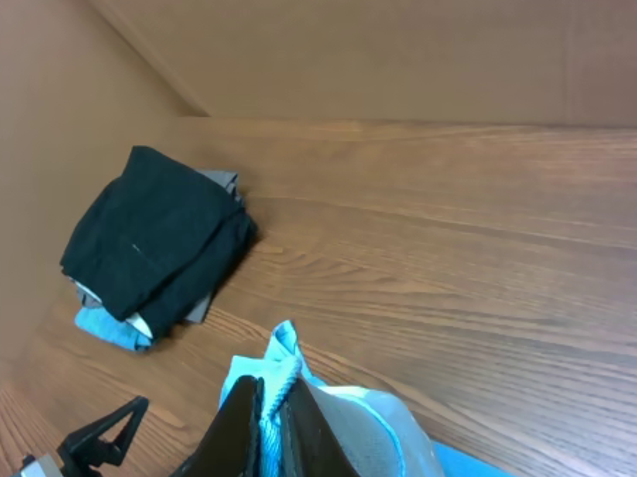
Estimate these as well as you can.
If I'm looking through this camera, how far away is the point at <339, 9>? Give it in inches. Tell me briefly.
The point at <339, 9> has a depth from the camera of 23.3 in.
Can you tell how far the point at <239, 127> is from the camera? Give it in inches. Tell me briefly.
The point at <239, 127> has a depth from the camera of 36.2 in.
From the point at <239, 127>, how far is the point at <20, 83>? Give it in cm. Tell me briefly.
The point at <239, 127> and the point at <20, 83> are 40.4 cm apart.
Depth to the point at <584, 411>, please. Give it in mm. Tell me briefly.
The point at <584, 411> sits 449 mm from the camera.
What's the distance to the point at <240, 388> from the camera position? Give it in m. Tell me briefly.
Looking through the camera, the point at <240, 388> is about 0.084 m away.
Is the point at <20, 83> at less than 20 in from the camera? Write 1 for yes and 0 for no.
0
